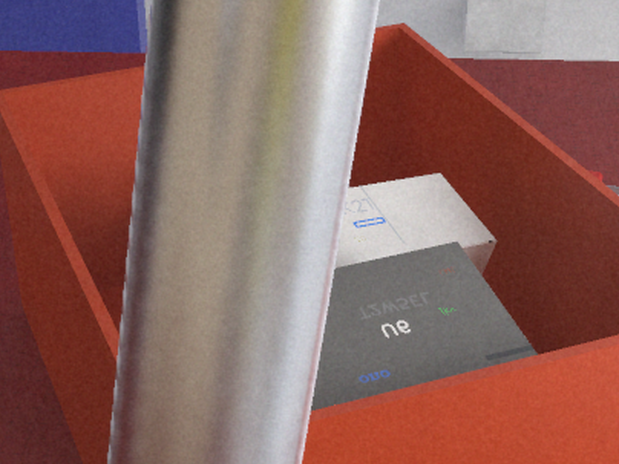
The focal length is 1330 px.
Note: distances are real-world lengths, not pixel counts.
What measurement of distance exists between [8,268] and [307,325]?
2.418 ft

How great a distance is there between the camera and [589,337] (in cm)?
79.2

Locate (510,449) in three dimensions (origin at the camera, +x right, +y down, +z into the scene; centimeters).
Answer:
(9.5, 10.3, 63.0)

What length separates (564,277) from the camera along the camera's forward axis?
2.643 ft

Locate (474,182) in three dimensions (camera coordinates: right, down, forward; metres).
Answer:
(0.110, -0.033, 0.896)

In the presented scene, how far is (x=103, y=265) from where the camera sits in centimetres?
96.2

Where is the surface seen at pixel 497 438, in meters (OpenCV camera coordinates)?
(0.088, 0.097, 0.623)

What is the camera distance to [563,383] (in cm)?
62.2

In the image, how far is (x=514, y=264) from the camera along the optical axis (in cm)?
86.4

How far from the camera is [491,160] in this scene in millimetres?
866

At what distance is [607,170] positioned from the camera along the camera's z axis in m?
1.133

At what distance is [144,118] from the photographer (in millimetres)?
289

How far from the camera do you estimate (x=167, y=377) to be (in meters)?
0.301
